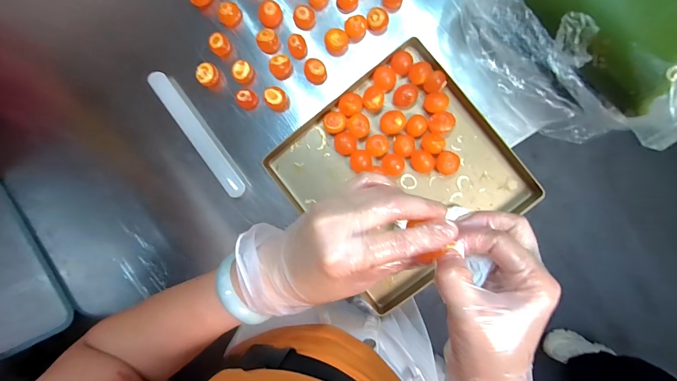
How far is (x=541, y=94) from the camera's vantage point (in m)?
0.404

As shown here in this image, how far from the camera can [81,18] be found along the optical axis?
0.592 meters

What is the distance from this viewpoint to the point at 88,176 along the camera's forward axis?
2.163ft

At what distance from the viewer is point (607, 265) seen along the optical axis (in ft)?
4.398

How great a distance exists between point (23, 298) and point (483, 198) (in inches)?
27.08

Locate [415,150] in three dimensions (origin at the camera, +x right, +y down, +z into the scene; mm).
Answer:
(108, -57, 452)

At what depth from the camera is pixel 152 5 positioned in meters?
0.664

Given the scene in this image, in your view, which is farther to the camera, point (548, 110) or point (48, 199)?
point (48, 199)

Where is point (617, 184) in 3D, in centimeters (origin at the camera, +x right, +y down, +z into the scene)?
(103.1, -2.1, 118.8)

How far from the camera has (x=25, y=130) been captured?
57.3 cm

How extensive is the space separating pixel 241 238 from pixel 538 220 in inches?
65.80

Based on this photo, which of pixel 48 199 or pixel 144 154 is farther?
pixel 144 154

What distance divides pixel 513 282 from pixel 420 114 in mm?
304

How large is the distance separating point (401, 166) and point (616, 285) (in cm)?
142.4

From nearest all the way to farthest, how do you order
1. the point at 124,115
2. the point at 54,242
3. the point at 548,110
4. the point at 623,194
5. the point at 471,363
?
the point at 471,363
the point at 548,110
the point at 54,242
the point at 124,115
the point at 623,194

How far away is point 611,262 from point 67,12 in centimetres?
187.8

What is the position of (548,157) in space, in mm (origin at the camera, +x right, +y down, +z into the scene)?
(854, -134, 1309)

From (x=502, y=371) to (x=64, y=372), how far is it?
1.010 ft

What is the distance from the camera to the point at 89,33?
609mm

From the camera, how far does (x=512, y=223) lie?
0.728ft

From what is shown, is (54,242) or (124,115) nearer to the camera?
(54,242)

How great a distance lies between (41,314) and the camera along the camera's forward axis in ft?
1.582

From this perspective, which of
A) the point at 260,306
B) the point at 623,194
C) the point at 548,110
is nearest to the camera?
the point at 260,306
